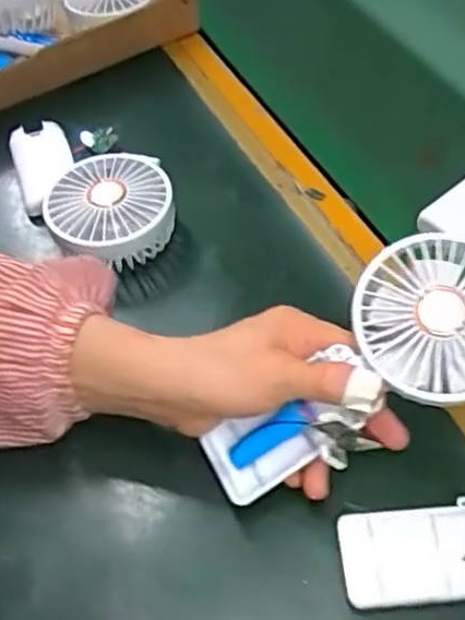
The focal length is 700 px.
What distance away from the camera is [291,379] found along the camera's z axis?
0.35 meters

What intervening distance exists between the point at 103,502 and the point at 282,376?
0.449 ft

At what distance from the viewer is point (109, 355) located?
0.37 meters

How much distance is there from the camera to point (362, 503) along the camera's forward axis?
384 millimetres

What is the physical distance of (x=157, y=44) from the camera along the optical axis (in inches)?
25.49

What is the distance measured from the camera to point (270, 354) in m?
0.35

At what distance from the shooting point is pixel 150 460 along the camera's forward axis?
419mm

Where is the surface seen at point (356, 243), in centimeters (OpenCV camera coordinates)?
(9.1, -4.9, 50.3)

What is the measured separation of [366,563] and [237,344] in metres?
0.13

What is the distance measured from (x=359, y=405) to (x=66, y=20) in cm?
50.6

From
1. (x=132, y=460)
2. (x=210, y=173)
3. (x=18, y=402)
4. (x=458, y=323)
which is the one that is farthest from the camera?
(x=210, y=173)

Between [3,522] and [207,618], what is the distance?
0.12m

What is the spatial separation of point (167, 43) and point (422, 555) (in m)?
0.50

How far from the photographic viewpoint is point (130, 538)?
0.40m

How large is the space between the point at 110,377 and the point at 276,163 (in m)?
0.26

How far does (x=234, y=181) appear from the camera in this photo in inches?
21.18

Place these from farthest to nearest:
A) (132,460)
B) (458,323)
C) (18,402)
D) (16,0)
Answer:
(16,0) → (132,460) → (18,402) → (458,323)

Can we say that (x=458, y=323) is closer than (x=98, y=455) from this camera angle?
Yes

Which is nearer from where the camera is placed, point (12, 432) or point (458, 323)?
point (458, 323)

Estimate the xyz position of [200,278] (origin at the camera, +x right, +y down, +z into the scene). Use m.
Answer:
(-0.022, -0.023, 0.491)

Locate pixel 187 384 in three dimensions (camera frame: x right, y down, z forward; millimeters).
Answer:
(-22, 36, 353)

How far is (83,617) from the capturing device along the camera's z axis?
1.245ft
